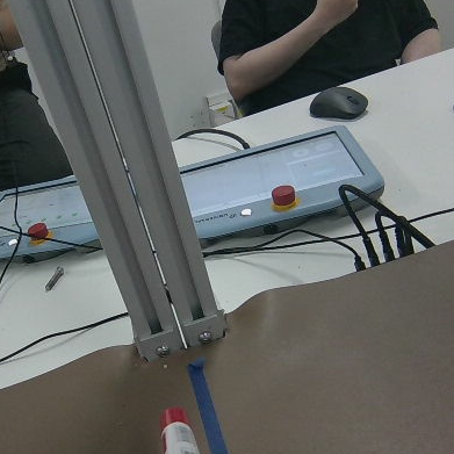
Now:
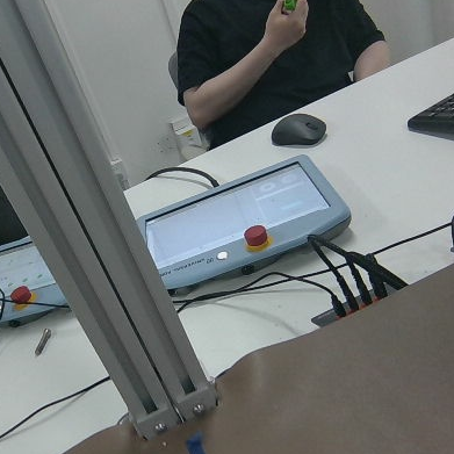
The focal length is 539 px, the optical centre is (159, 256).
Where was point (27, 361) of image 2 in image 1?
[36, 295]
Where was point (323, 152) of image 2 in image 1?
[361, 127]
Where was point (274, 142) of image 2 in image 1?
[312, 113]
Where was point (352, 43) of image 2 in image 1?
[403, 27]
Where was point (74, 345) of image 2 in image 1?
[85, 285]
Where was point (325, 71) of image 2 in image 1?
[373, 54]
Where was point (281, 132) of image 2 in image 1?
[320, 104]
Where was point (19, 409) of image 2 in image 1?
[23, 337]
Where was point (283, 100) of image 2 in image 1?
[326, 78]
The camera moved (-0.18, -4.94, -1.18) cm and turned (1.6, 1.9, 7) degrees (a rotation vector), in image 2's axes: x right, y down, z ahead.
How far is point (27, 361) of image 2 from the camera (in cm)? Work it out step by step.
Same point in image 1: (36, 295)
Lens distortion: small
Without the rotation = (36, 295) rotated by (-1.6, -1.9, -7) degrees = (23, 326)
Shift in y = 326 - 361 = -35 px
Pixels from centre = 326 - 256 = 70 px
Depth = (focal length * move down - pixels from centre * move ahead) / shift = (539 * (-4.94) - 70 * (-1.18)) / (-35) = (-2662.66 - (-82.6)) / (-35) = -2580.06 / (-35) = 73.7 cm
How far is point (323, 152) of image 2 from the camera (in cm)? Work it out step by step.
Same point in image 1: (361, 127)
Lens distortion: small
Without the rotation = (361, 127) rotated by (-1.6, -1.9, -7) degrees = (324, 122)
Shift in y = 122 - 152 = -30 px
Pixels from centre = 122 - 256 = -134 px
Depth = (focal length * move down - pixels from centre * move ahead) / shift = (539 * (-4.94) - (-134) * (-1.18)) / (-30) = (-2662.66 - 158.12) / (-30) = -2820.78 / (-30) = 94.0 cm
